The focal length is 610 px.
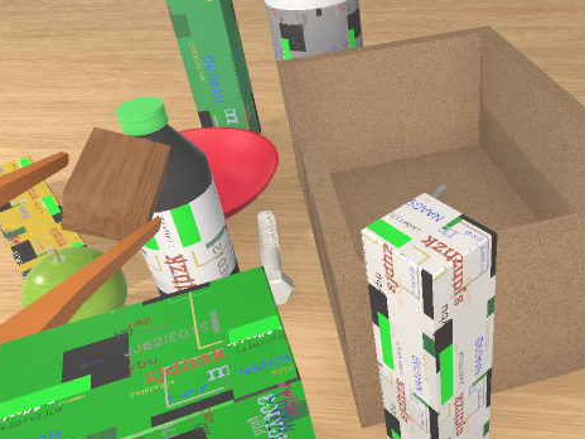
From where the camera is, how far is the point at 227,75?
615 mm

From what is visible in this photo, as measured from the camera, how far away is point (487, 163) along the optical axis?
22.41 inches

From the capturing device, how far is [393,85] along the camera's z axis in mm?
553

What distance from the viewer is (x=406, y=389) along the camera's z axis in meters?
0.28

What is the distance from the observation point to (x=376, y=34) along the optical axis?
0.89 metres

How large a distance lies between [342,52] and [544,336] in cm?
31.0

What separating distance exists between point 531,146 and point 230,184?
0.952 ft

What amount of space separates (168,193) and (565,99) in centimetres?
28.5

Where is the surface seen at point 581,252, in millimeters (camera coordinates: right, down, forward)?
(156, 18, 309)

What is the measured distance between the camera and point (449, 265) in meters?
0.22

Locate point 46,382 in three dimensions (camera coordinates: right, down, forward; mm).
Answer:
(-84, 56, 228)

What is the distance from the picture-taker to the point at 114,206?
1.130 feet

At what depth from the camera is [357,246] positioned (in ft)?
1.65

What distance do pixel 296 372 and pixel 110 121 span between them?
2.073ft
